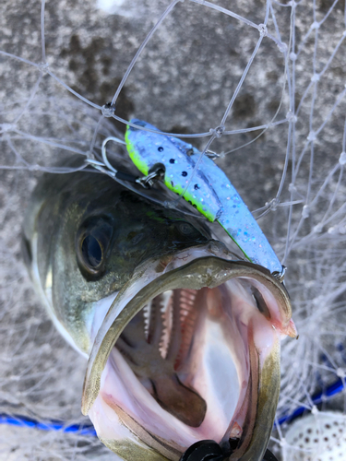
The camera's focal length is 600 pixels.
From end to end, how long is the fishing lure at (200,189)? I'd guess 7.5 centimeters.
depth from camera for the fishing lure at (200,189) The depth is 21.0 centimeters.
